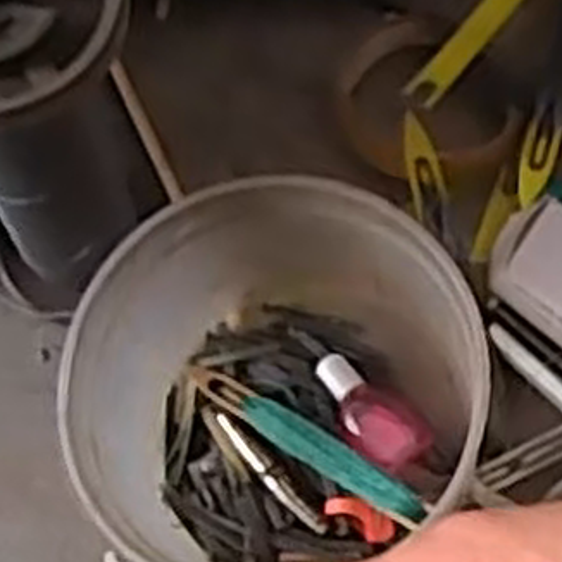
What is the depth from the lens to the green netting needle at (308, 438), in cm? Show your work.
Opposite edges: (191, 371), (425, 516)
Actual size parallel to the image plane ≈ 11.9 cm
Size in pixels = √((425 - 191)² + (516 - 371)²) = 275 px
Focal length ≈ 1350 px
Distance from the camera = focal length · actual size / size in pixels = 1350 · 11.9 / 275 = 58.4 cm
